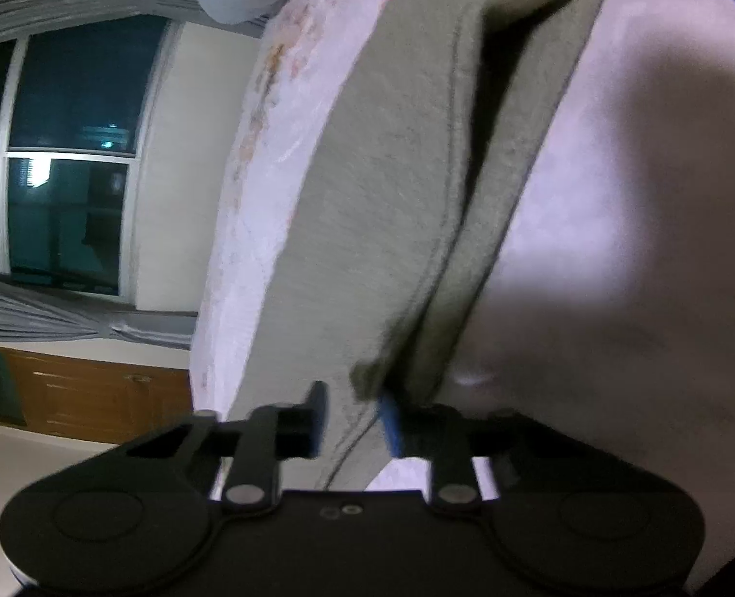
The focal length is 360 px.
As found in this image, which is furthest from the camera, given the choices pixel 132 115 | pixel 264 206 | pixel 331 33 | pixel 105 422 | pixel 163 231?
pixel 105 422

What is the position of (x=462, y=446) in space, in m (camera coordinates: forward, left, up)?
(0.073, -0.021, -0.033)

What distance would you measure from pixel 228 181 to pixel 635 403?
3.287 feet

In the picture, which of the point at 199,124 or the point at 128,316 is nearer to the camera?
the point at 199,124

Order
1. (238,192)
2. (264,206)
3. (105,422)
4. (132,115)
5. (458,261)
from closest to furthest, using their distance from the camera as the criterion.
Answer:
1. (458,261)
2. (264,206)
3. (238,192)
4. (132,115)
5. (105,422)

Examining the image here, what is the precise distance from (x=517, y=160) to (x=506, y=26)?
5.7cm

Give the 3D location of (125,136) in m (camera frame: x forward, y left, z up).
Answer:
(1.349, 1.181, 0.813)

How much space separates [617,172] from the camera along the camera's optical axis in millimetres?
71

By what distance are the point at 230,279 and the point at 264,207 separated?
0.218 meters

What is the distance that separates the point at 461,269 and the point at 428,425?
0.186 ft

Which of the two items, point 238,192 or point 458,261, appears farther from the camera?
point 238,192

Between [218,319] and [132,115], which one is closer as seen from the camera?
[218,319]

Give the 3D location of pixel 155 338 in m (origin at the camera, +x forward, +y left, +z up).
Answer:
(1.698, 1.138, -0.209)

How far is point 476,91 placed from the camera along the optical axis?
10.8cm

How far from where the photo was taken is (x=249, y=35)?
50.81 inches

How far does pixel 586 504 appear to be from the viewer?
0.047 m

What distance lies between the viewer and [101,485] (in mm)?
47

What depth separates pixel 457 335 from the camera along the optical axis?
123 millimetres

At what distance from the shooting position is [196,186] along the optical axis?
5.175 ft

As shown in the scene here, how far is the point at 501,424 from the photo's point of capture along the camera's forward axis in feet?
0.264

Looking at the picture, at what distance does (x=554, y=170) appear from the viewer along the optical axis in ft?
0.293

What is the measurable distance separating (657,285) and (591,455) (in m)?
0.041

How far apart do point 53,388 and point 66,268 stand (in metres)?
0.887
